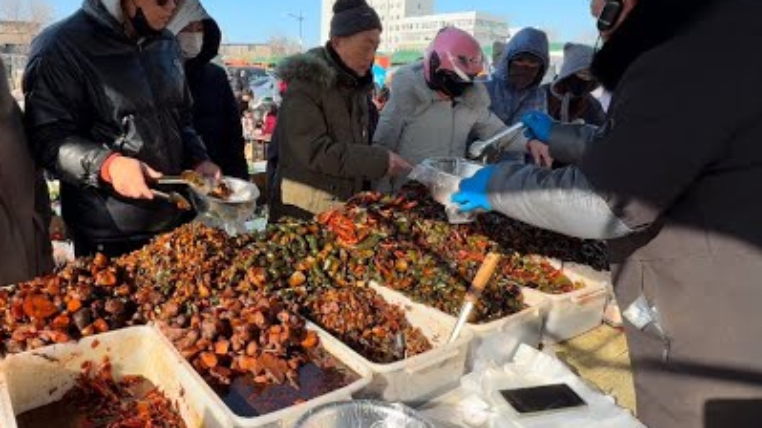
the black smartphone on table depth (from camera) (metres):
1.172
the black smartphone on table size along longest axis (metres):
0.144
